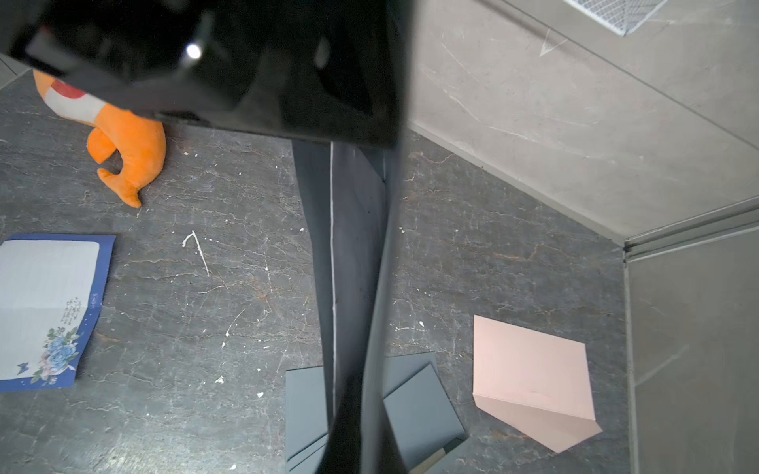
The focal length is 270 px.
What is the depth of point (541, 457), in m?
0.395
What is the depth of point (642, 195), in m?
0.518
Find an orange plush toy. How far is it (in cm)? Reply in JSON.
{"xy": [127, 132], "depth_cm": 35.4}
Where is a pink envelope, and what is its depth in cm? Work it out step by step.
Pixel: (531, 389)
Endpoints: (522, 432), (548, 334)
Apparent size = √((548 - 522)² + (432 - 334)²) = 101 px
Actual size ≈ 15.5 cm
Distance = focal length · actual size / apparent size = 270 · 15.5 / 101 = 41.4 cm
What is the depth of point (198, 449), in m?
0.305
